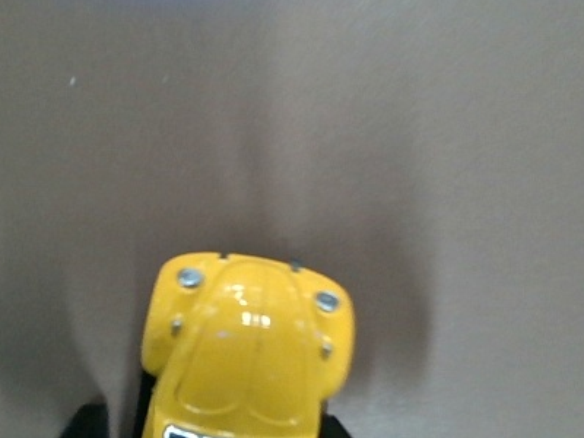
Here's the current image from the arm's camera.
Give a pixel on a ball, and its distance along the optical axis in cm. Not in frame
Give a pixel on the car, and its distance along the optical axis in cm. (x=244, y=381), 11 cm
